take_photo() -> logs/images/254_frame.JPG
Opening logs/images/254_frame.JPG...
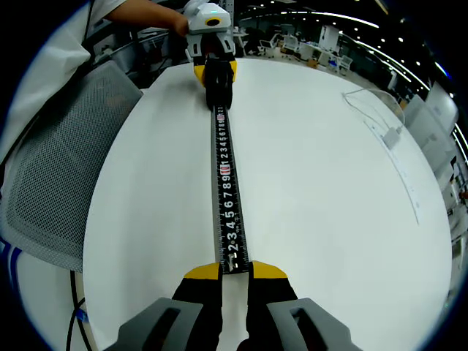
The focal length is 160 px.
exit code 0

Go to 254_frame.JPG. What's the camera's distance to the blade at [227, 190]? Approximately 6.1 inches.
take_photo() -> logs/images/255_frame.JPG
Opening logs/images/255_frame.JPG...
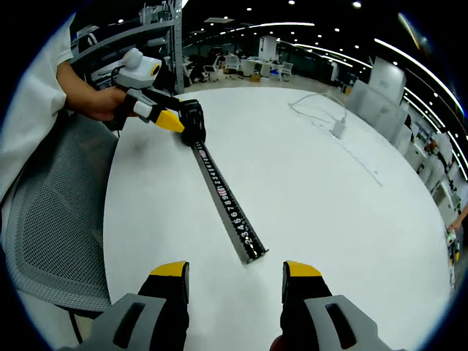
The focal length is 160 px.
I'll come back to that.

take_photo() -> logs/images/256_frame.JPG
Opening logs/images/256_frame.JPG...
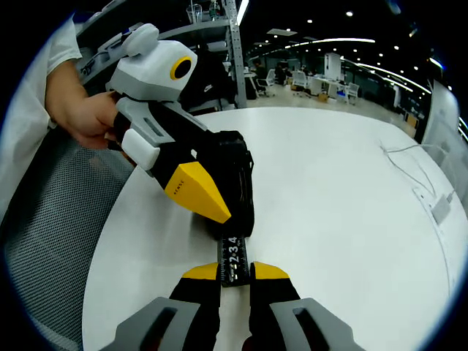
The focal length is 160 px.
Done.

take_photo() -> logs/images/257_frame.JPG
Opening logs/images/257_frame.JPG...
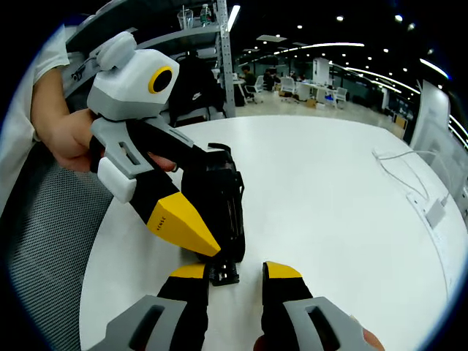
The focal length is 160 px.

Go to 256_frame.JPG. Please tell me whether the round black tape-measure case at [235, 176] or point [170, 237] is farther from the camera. Point [170, 237] is the farther one.
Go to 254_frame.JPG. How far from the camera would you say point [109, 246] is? About 4.9 inches from the camera.
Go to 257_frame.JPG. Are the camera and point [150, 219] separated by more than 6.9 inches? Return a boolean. False
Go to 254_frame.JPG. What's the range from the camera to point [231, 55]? Estimated at 8.9 inches.
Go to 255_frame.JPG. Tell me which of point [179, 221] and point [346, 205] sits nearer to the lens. Point [179, 221] is nearer the lens.
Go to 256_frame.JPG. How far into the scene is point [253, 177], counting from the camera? Its depth is about 8.4 inches.
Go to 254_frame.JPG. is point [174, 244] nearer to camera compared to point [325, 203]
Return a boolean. True
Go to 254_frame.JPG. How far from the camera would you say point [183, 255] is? Roughly 5.2 inches.
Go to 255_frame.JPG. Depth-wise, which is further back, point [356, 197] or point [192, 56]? point [192, 56]
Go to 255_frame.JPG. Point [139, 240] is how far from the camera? Its depth is about 6.6 inches.
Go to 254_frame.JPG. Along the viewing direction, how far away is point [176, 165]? About 7.1 inches from the camera.
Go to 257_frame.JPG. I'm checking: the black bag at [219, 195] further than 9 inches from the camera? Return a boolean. False
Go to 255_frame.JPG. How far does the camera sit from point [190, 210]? Roughly 8.0 inches from the viewpoint.
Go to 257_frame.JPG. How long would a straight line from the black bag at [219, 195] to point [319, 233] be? The distance is about 4.9 inches.
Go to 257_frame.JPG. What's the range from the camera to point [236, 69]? That's 170.4 inches.
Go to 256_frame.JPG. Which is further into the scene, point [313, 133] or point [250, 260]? I think point [313, 133].
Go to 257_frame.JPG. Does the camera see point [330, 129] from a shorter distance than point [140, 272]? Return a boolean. False
